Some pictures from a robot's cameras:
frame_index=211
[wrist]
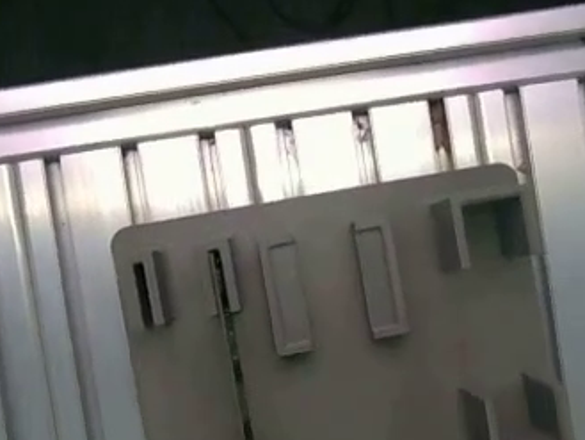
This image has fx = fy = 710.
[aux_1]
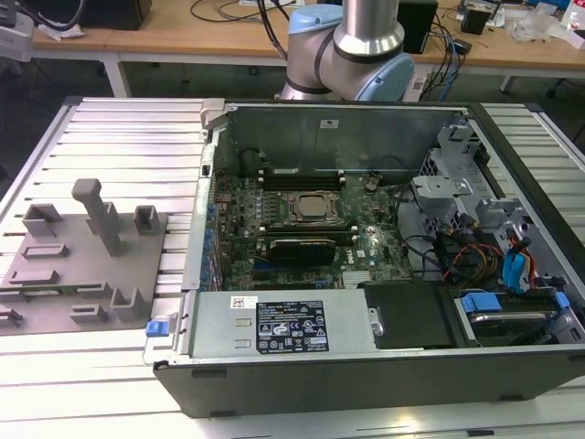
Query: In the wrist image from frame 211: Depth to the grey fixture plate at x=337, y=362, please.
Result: 34.7 cm
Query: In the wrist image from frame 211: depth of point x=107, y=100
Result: 36.1 cm
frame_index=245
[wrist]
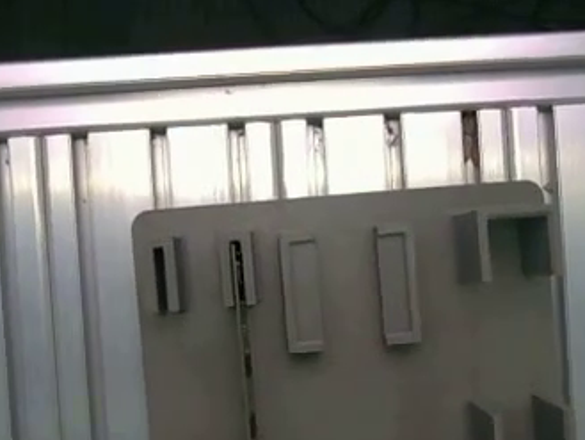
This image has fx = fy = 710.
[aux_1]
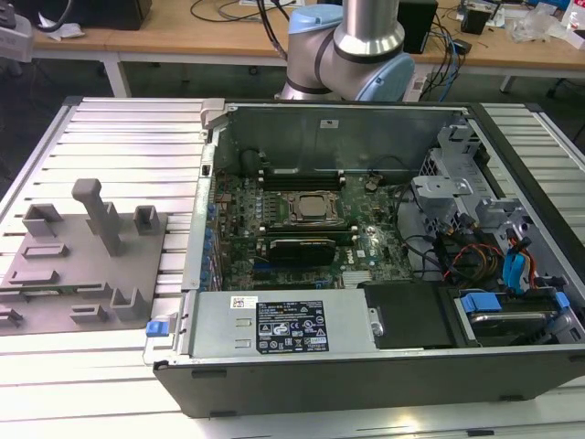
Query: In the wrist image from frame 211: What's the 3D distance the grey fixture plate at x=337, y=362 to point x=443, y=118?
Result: 13.7 cm
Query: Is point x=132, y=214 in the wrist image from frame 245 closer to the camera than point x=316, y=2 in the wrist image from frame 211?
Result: yes
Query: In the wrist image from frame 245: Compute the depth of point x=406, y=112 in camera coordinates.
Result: 36.2 cm
